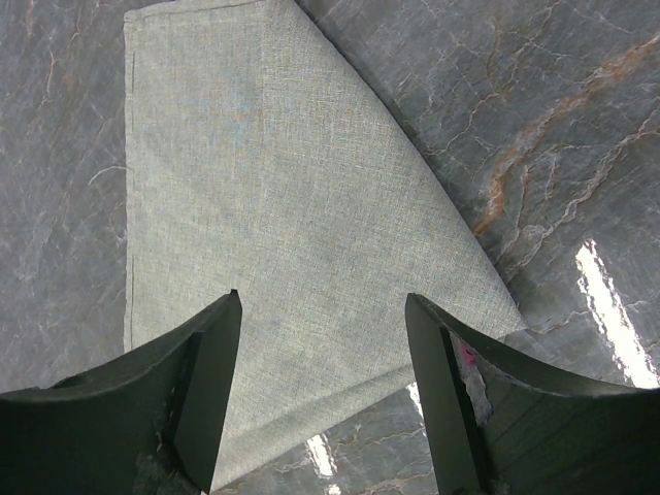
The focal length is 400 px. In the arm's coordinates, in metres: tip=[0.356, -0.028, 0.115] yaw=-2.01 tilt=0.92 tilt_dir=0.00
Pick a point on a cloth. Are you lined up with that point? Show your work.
Cloth: at (278, 186)
Spot straight below the gripper: (401, 275)
Gap right in the picture ≈ -0.091 m
Gap up in the picture ≈ 0.055 m
Picture right, in the arm's axes = (cos(yaw), sin(yaw)) = (cos(-2.01), sin(-2.01)) = (-0.425, -0.905)
Picture up, in the arm's axes = (-sin(yaw), cos(yaw)) = (0.905, -0.425)
Move = gap right * picture right + gap up * picture up = -0.091 * (-0.425, -0.905) + 0.055 * (0.905, -0.425) = (0.088, 0.059) m
Goal = tip + move = (0.356, -0.028) + (0.088, 0.059) = (0.444, 0.031) m
Distance to move = sqrt(0.088^2 + 0.059^2) = 0.106 m
Lined up (within 0.02 m)? 0.106 >= 0.02, so no
